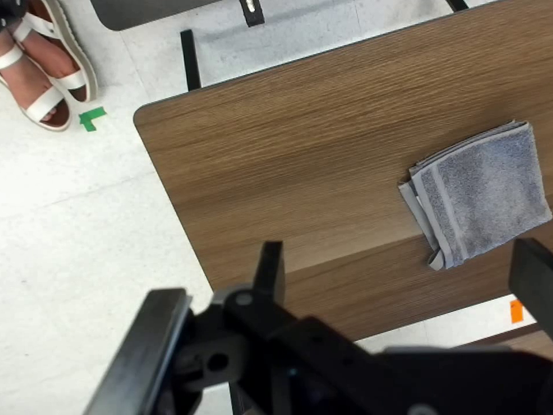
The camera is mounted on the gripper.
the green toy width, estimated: green toy not found
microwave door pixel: not in the image
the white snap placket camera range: not in this picture
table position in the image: x=305, y=155
